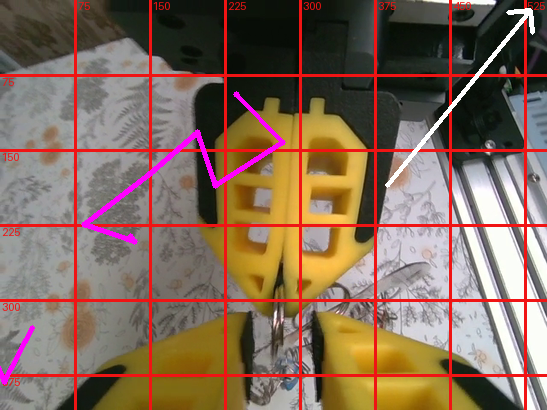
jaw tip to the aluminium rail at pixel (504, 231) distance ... 12 inches
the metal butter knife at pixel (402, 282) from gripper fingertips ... 10 inches
